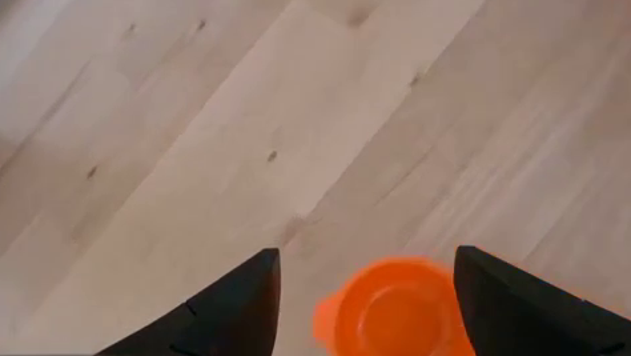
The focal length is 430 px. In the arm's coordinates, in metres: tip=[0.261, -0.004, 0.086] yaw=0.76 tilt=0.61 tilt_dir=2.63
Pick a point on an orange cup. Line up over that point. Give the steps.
Orange cup: pixel (389, 328)
Where the gripper would land: (391, 282)
Offset right in the picture ≈ -0.002 m
Offset up in the picture ≈ -0.019 m
Picture right, in the arm's axes = (cos(yaw), sin(yaw)) = (cos(0.76), sin(0.76)) = (0.725, 0.689)
Picture up, in the arm's axes = (-sin(yaw), cos(yaw)) = (-0.689, 0.725)
Move = offset right · picture right + offset up · picture up = -0.002 · (0.725, 0.689) + (-0.019) · (-0.689, 0.725) = (0.012, -0.015) m
New position = tip + move = (0.261, -0.004) + (0.012, -0.015) = (0.273, -0.019) m
Length of the move = √(0.012² + (-0.015)²) = 0.019 m
Lined up to begin with (within 0.02 m)? 0.019 < 0.02, so yes
